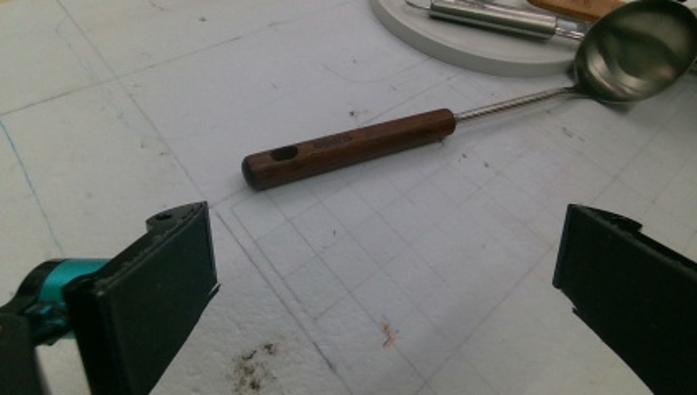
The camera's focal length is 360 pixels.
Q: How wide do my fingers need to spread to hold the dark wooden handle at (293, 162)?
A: 1.7 cm
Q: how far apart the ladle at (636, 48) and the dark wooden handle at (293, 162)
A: 25.1 cm
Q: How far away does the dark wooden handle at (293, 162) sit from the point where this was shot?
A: 18.4 cm
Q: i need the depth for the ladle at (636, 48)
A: 24.5 cm
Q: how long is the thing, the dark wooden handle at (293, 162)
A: 12.7 cm
